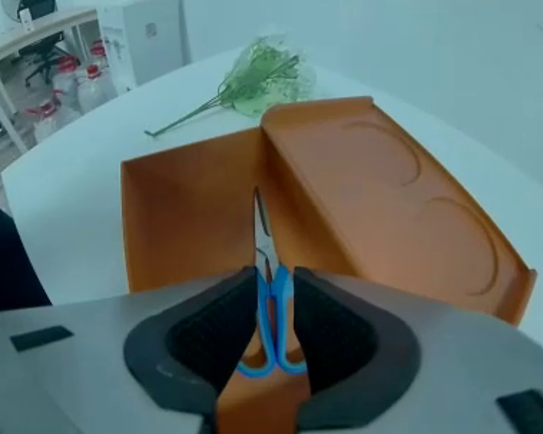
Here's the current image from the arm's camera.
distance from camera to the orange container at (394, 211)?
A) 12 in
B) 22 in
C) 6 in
C)
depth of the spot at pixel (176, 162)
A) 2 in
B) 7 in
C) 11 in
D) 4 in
B)
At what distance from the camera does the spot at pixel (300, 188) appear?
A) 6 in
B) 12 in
A)
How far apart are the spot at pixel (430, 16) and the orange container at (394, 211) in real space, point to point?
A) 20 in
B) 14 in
A)
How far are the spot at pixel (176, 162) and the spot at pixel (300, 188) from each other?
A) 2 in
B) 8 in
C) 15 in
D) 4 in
D)
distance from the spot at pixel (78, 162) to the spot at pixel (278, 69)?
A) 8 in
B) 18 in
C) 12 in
C)
